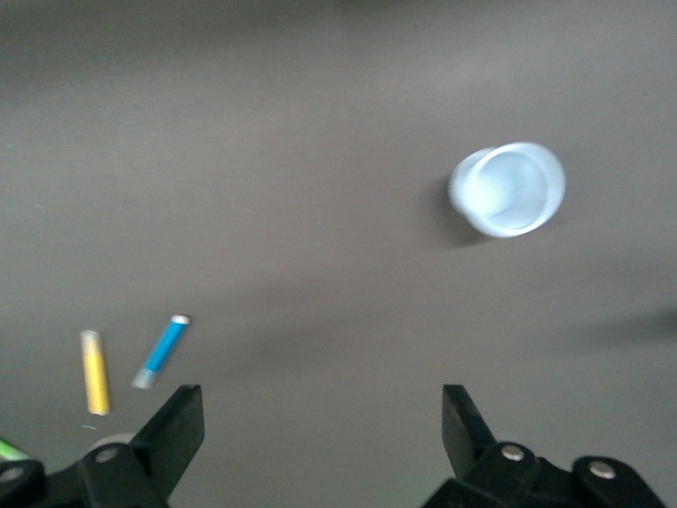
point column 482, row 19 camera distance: 18.0 in
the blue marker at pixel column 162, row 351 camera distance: 22.2 in
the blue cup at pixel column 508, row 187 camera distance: 18.8 in
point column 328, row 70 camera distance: 18.9 in
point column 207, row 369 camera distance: 22.7 in
